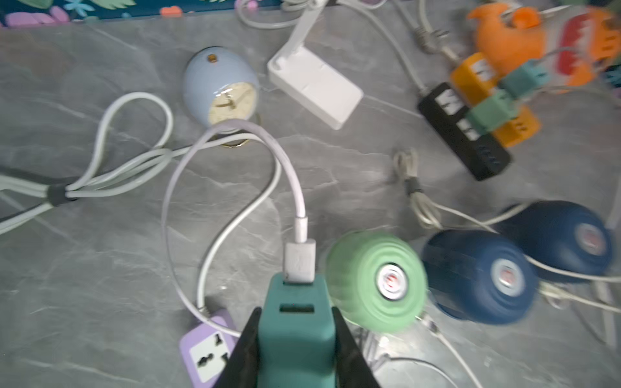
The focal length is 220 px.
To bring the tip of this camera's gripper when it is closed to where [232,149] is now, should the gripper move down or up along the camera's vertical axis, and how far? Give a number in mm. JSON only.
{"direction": "up", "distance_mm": 112}

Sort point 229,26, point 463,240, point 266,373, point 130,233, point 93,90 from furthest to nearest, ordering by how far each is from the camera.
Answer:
point 229,26
point 93,90
point 130,233
point 463,240
point 266,373

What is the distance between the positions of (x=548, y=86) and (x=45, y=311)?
0.806 metres

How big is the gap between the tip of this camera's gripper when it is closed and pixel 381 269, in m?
0.113

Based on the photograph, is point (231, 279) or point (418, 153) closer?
point (231, 279)

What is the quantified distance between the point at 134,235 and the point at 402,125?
41.3 centimetres

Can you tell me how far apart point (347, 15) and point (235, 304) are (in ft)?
1.591

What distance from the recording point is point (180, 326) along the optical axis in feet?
0.824

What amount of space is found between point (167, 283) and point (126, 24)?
0.374m

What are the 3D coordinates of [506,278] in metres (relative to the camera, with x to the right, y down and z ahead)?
(0.186, 0.070, 0.195)

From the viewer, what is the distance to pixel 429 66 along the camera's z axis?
39.7 cm

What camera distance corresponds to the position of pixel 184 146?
11.83 inches

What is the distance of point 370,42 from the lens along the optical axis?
39.2 cm

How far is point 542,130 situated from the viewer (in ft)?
1.316

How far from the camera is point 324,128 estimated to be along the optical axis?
0.338 meters

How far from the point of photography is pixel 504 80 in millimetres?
351

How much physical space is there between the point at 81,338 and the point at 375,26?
1.980 ft

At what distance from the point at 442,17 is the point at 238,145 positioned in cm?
47.5

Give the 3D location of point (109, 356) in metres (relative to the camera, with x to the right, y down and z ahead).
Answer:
(-0.207, 0.165, 0.236)

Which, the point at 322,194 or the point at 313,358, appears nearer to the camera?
the point at 313,358

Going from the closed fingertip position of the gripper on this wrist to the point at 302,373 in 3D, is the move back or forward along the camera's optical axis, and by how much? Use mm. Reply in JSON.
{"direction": "back", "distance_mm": 33}

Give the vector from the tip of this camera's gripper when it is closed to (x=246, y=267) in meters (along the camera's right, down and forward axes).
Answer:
(-0.068, 0.035, 0.180)

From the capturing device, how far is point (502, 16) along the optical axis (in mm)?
378

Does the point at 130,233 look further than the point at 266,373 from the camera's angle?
Yes

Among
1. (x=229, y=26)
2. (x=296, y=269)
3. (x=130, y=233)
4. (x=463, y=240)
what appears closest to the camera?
(x=296, y=269)

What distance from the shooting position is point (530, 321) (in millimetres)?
309

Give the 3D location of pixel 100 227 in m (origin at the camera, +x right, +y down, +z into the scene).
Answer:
(-0.243, 0.037, 0.264)
